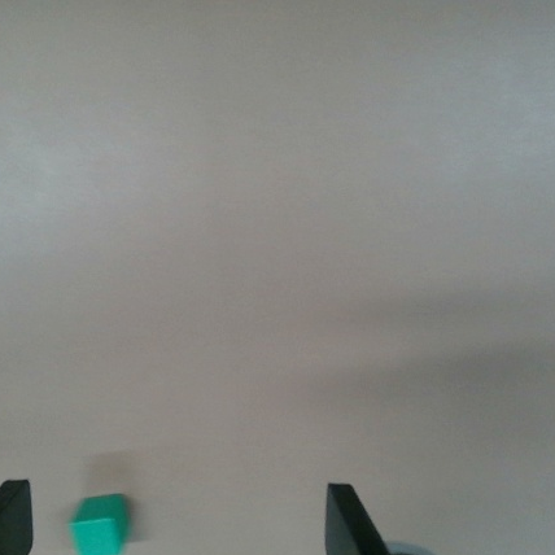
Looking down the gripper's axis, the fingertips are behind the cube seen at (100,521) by 36.8 centimeters.
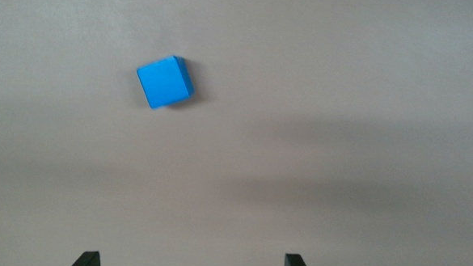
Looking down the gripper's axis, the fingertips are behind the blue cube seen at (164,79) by 19.9 centimeters.
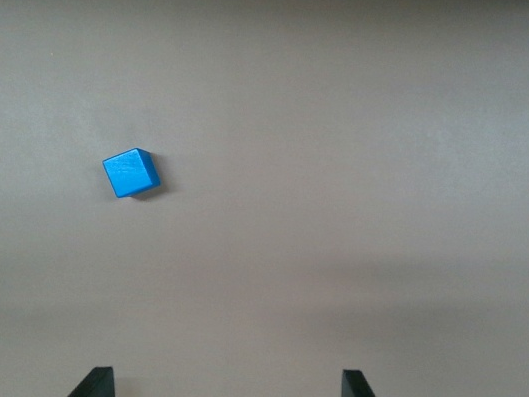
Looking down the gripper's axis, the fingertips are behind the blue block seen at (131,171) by 32.7 centimeters.
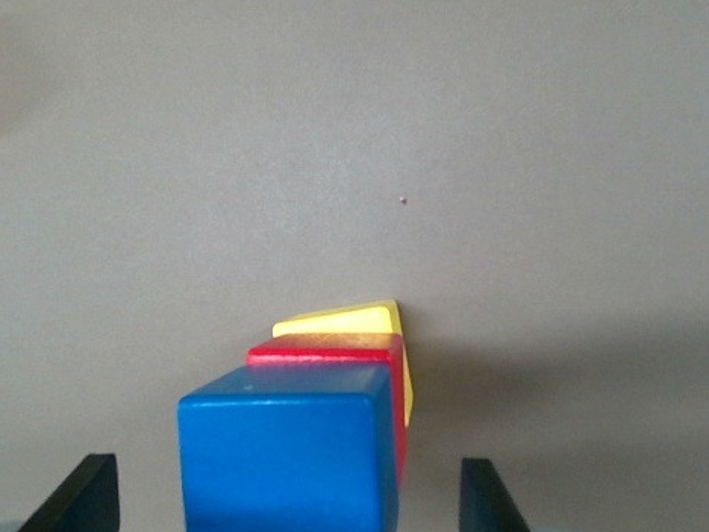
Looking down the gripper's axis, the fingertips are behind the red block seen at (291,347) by 4.1 centimeters.
